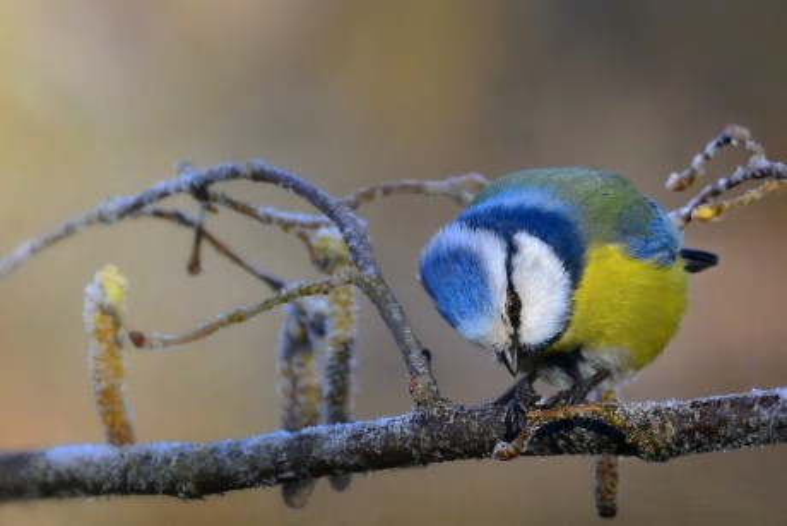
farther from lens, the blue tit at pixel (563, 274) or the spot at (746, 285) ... The spot at (746, 285)
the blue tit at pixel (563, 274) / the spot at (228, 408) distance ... 14.7cm
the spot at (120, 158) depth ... 57.5cm
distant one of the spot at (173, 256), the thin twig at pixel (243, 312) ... The spot at (173, 256)
